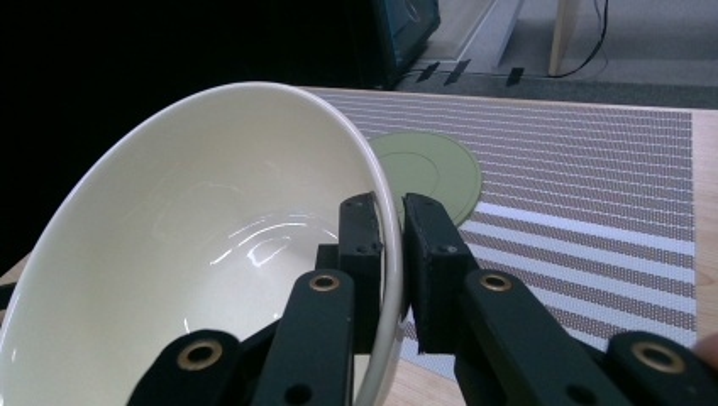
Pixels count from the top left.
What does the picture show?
A black gripper is holding a bowl by its rim above a table with a striped woven mat and a flat round item on it.

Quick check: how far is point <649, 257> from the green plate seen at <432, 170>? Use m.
0.181 m

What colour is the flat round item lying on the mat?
Dull green

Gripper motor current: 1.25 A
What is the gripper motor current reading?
The gripper motor current is 1.25 A.

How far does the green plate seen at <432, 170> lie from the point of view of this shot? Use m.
0.358 m

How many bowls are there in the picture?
There is one bowl.

